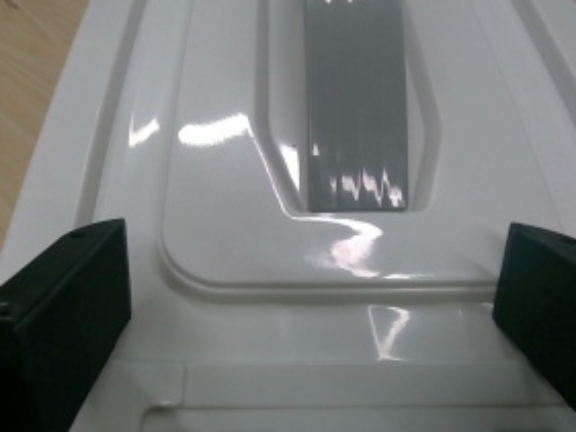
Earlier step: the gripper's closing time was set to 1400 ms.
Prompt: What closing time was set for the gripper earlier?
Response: The gripper's closing time was set to 1400 ms.

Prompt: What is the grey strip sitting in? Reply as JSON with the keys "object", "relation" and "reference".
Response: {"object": "grey strip", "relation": "in", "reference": "recess in the white plastic surface"}

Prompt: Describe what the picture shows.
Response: Two dark gripper fingers frame a shiny whitish plastic surface with moulded ridges and a grey strip set in a recess, with a bit of wood-coloured surface at the upper left.

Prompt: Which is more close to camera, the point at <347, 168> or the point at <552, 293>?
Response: The point at <552, 293>

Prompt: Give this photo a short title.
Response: Gripper over glossy plastic panel

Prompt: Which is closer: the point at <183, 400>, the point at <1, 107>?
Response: The point at <183, 400>

